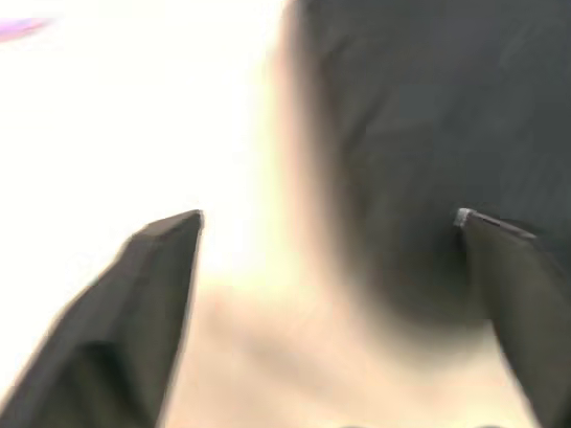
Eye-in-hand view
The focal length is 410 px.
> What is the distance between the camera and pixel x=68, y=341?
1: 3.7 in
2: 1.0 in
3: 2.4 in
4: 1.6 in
3: 2.4 in
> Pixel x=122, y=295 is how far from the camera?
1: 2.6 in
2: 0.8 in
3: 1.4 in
1: 2.6 in
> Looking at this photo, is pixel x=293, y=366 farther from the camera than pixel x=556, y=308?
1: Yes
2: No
1: Yes
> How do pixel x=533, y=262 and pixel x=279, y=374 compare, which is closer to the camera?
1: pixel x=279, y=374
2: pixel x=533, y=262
2: pixel x=533, y=262
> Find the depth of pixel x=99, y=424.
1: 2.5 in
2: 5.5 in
1: 2.5 in
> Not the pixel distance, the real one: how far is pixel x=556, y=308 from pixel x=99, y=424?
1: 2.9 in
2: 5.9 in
1: 2.9 in
